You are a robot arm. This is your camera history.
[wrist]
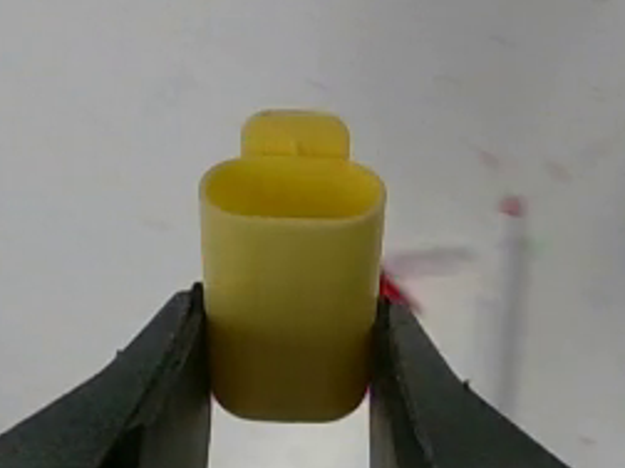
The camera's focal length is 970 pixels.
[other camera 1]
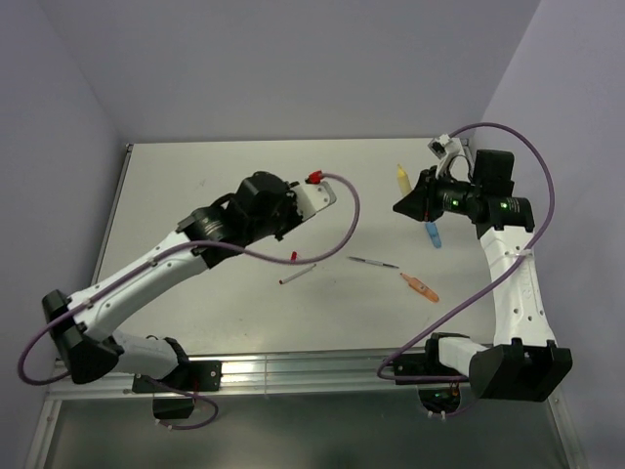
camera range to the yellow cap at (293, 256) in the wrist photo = 4.8in
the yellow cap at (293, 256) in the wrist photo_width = 0.9in
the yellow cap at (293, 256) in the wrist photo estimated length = 1.7in
